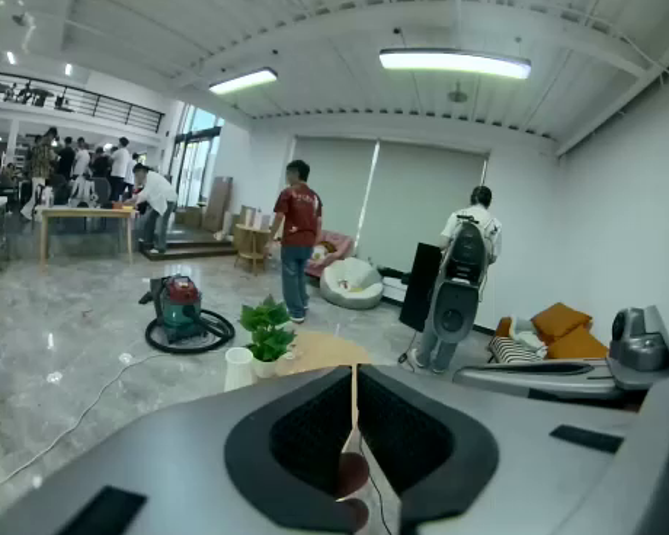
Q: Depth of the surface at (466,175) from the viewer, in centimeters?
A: Looks like 280.6 centimeters.
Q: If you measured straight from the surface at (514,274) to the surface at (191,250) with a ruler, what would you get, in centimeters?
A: Roughly 508.0 centimeters.
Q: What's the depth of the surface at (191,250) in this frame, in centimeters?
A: I'd estimate 351.7 centimeters.
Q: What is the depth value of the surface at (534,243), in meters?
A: Maybe 2.320 meters.
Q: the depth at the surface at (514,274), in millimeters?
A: The surface at (514,274) sits about 2496 millimeters away.
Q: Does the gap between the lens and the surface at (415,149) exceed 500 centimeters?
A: no
